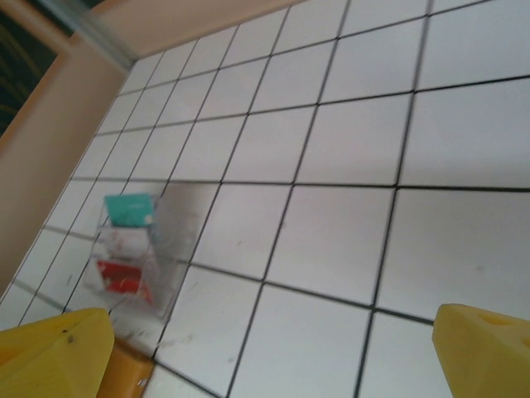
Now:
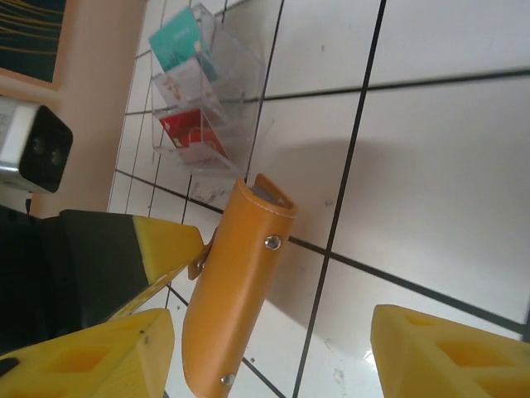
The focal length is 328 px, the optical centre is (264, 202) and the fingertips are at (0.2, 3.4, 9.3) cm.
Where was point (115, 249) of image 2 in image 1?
out of view
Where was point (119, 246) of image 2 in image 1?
out of view
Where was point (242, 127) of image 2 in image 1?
[170, 282]
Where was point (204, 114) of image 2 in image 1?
[143, 273]
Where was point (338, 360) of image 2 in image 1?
out of view
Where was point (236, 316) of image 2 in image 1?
out of view
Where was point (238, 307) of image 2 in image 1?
out of view
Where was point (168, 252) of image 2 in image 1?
out of view
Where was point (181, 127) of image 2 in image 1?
[117, 273]
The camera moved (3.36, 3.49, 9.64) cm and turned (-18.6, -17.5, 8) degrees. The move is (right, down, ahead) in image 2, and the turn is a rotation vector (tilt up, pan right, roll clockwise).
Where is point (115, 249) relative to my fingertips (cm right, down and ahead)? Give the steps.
In image 1: out of view, so can't triangulate
Depth by eye ~ 15.5 cm
Right of the camera = (x - centre x) * depth / focal length = (115 - 264) * 15.5 / 328 = -7.0 cm
Down from the camera = (y - centre y) * depth / focal length = (249 - 202) * 15.5 / 328 = 2.2 cm
Offset = (right, down, depth) - fingertips = (-7.0, 2.2, 15.5) - (0.2, 3.4, 9.3) = (-7.2, -1.2, 6.2) cm
Between the fingers? no
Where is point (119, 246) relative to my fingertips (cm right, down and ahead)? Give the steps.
In image 1: out of view, so can't triangulate
Depth by eye ~ 15.6 cm
Right of the camera = (x - centre x) * depth / focal length = (119 - 264) * 15.6 / 328 = -6.9 cm
Down from the camera = (y - centre y) * depth / focal length = (246 - 202) * 15.6 / 328 = 2.1 cm
Offset = (right, down, depth) - fingertips = (-6.9, 2.1, 15.6) - (0.2, 3.4, 9.3) = (-7.1, -1.3, 6.3) cm
Between the fingers? no
